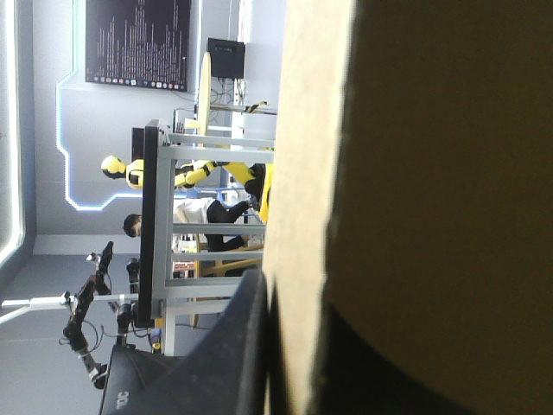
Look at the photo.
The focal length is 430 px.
Input: which is nearer, pixel x=173, y=30 or the board located at x=406, y=173
Output: board located at x=406, y=173
Input: How much is the distance from the board located at x=406, y=173 to pixel x=124, y=303 (metres)? Leave out the unit.
Output: 2.18
Input: For the log: distance between pixel x=14, y=357 and pixel x=224, y=327 (metres)? Leave out the unit.
Output: 3.89
Input: Where along the depth axis is pixel x=124, y=303, counting from the camera (metres)? Leave out the unit.
Output: 2.06
Input: What's the distance from my viewpoint to pixel x=224, y=327 (metres)? Leave out the unit.
Output: 0.09
